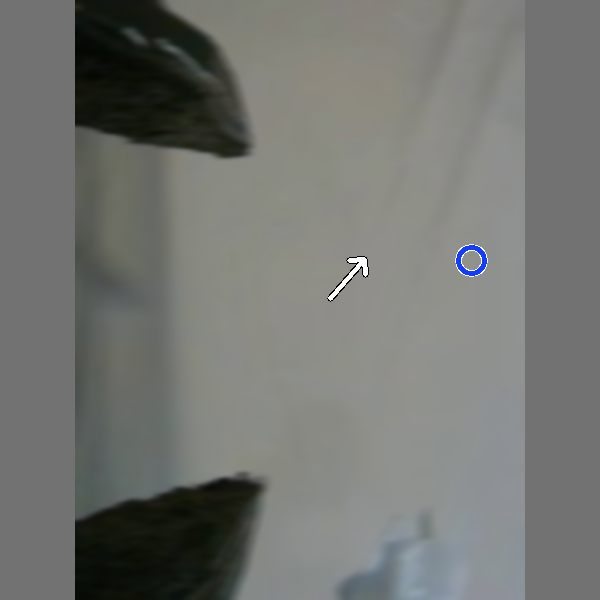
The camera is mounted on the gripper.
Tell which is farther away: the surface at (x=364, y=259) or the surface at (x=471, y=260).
That's the surface at (x=471, y=260).
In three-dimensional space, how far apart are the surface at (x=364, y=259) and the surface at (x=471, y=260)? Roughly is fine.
The distance is about 0.07 m.
